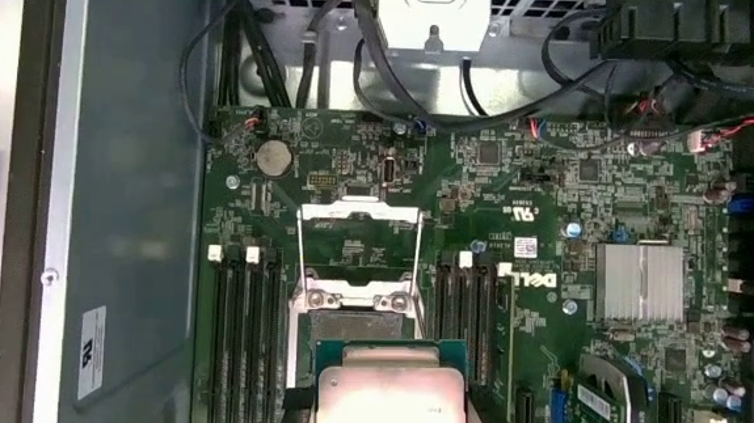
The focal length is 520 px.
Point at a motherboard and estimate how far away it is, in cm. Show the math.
Location: (575, 261)
Endpoints: (198, 276), (728, 313)
Span in the image = sqrt((728 - 198)^2 + (313 - 276)^2) = 531 px
Real span ≈ 30.1 cm
Distance = focal length * real span / span in the image = 520 * 30.1 / 531 = 29.5 cm
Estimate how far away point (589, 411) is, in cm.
25.0
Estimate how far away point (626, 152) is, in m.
0.299
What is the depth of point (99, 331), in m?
0.187
